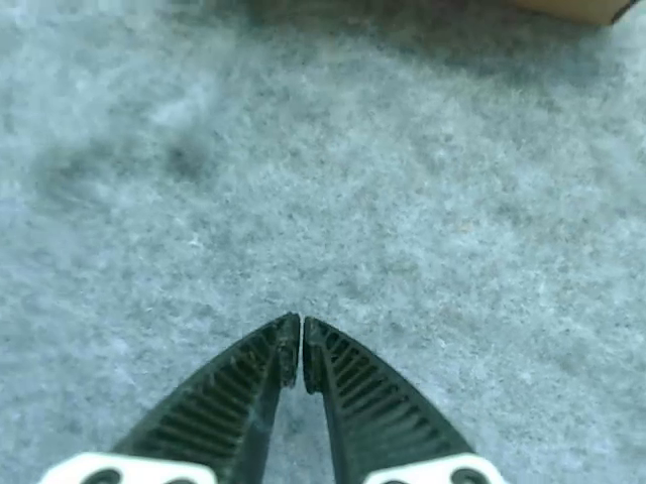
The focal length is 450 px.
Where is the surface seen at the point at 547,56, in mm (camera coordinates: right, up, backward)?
(70, 61, -151)

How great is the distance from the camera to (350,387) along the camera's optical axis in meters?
0.098

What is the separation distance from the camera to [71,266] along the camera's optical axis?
13.5cm

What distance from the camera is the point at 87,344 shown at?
132 millimetres

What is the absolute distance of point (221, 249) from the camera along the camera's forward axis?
0.451 feet

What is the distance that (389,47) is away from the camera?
148mm

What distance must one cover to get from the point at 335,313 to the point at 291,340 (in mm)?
25

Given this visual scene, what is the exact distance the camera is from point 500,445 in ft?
0.437

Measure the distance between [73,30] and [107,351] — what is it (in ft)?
0.331

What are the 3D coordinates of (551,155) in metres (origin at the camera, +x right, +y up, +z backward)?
(0.069, 0.028, -0.146)

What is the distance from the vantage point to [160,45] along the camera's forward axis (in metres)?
0.145

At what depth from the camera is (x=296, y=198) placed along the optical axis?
141 mm

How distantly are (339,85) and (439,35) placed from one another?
0.037 metres

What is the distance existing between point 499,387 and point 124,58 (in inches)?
6.03

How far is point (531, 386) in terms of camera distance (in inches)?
5.36

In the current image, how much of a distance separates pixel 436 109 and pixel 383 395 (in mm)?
93

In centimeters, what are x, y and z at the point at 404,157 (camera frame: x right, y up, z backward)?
(2.2, 2.7, -14.3)
